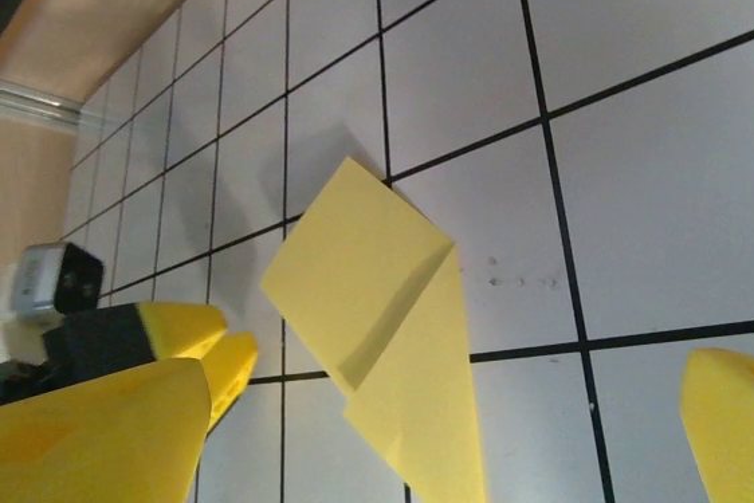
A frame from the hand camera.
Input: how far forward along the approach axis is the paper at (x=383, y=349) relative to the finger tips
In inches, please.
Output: 5.5 in
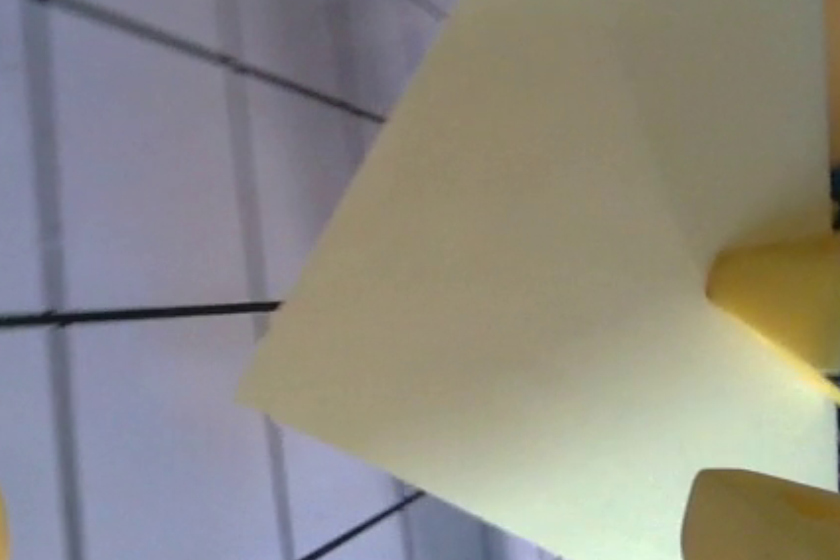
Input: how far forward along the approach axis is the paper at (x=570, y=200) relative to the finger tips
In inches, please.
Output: 5.0 in
